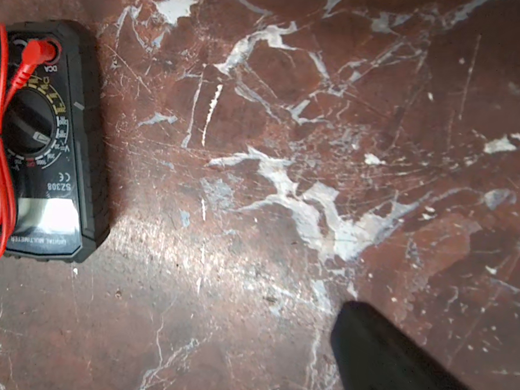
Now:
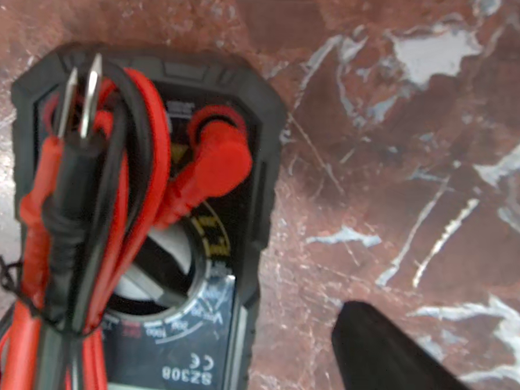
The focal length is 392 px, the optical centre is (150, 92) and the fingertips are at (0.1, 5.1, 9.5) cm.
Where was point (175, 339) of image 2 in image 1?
[50, 165]
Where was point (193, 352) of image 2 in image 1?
[59, 171]
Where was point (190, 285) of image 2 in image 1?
[52, 131]
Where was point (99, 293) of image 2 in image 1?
out of view
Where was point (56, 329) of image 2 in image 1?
out of view
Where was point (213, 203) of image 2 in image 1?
[53, 84]
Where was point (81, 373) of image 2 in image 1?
out of view
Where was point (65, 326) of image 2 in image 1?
out of view
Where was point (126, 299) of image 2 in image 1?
[27, 147]
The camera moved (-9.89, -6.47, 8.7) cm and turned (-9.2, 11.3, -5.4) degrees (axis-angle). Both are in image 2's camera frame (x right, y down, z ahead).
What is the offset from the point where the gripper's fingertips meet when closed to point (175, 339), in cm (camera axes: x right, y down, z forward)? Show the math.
Same point in image 1: (50, 165)
Lens distortion: small
Without the rotation = (50, 165) rotated by (9.2, -11.3, 5.4) degrees = (-40, 90)
Disparity in y = 90 - 339 = -249 px
Pixels from centre = 90 - 92 = -2 px
Depth = (focal length · move down - pixels from centre · move ahead) / disparity = (392 · (-6.47) - (-2) · 8.7) / (-249) = (-2536.24 - (-17.4)) / (-249) = -2518.84 / (-249) = 10.1 cm
Right of the camera ≈ 0.6 cm
Down from the camera ≈ 5.9 cm
From the fingertips = (right, down, depth) - fingertips = (0.6, 5.9, 10.1) - (0.1, 5.1, 9.5) = (0.5, 0.8, 0.6) cm
Between the fingers? maybe
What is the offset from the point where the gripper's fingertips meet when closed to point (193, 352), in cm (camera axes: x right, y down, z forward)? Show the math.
Same point in image 1: (59, 171)
Lens distortion: small
Without the rotation = (59, 171) rotated by (9.2, -11.3, 5.4) degrees = (-30, 97)
Disparity in y = 97 - 352 = -255 px
Pixels from centre = 97 - 92 = 5 px
Depth = (focal length · move down - pixels from centre · move ahead) / disparity = (392 · (-6.47) - 5 · 8.7) / (-255) = (-2536.24 - 43.5) / (-255) = -2579.74 / (-255) = 10.1 cm
Right of the camera ≈ 1.1 cm
Down from the camera ≈ 6.2 cm
From the fingertips = (right, down, depth) - fingertips = (1.1, 6.2, 10.1) - (0.1, 5.1, 9.5) = (1.0, 1.1, 0.6) cm
Between the fingers? maybe
